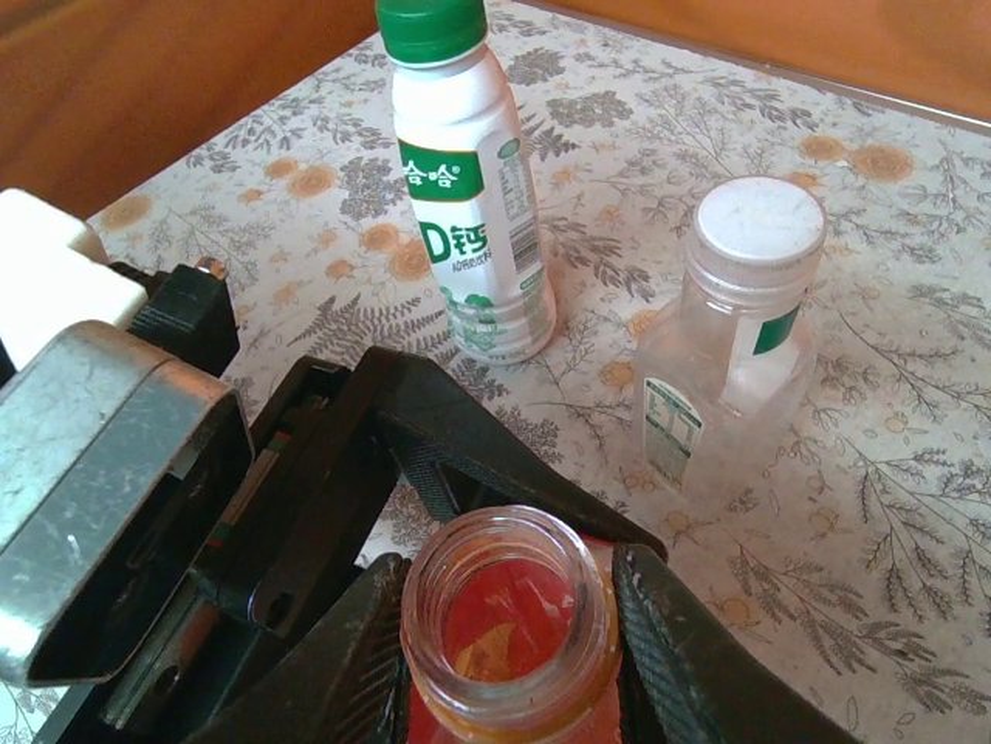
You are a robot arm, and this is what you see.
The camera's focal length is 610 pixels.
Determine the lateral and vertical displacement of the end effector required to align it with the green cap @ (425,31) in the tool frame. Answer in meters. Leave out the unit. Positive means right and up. -0.029, 0.086
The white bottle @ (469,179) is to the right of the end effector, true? no
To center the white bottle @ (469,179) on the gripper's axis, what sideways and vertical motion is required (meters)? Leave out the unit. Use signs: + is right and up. -0.015, 0.032
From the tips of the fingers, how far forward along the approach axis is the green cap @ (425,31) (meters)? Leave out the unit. 0.178
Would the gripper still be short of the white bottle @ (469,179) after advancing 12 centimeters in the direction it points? yes
